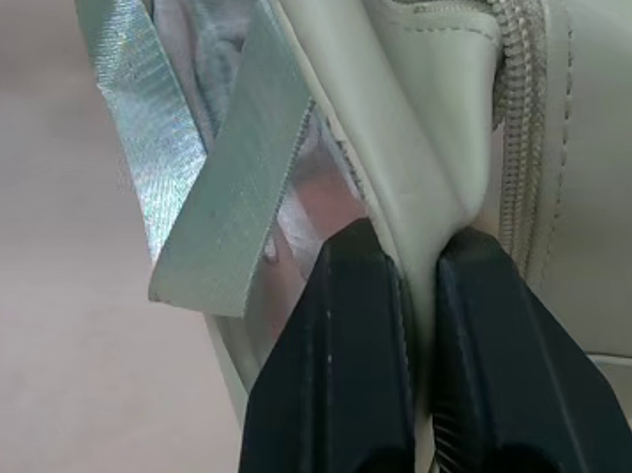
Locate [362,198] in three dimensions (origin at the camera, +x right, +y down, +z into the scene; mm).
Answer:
(5, -4, 80)

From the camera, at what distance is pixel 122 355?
219mm

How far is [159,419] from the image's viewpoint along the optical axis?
207mm

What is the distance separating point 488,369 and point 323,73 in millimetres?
39

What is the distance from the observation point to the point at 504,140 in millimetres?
94

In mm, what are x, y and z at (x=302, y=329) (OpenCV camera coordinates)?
(-1, 9, 70)

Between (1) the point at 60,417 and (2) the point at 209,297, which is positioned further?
(1) the point at 60,417

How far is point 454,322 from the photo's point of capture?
7.0 cm

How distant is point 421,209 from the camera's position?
79 mm

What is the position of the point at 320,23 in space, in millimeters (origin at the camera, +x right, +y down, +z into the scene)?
(0, -26, 85)

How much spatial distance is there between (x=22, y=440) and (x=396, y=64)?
0.164 metres

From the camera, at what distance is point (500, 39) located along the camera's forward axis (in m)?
0.088

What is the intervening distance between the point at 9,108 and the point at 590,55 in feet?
0.829

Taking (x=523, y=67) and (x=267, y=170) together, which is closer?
(x=523, y=67)

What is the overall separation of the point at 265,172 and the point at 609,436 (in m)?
0.066

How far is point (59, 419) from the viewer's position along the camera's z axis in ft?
0.679

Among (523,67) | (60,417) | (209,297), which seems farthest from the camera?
(60,417)

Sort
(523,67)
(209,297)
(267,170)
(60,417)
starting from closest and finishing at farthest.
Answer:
(523,67) < (267,170) < (209,297) < (60,417)

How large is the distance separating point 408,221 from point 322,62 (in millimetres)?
22

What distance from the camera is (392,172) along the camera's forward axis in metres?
0.079

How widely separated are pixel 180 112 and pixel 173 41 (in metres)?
0.020

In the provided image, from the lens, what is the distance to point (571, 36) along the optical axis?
0.294ft

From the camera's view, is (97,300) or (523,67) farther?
(97,300)
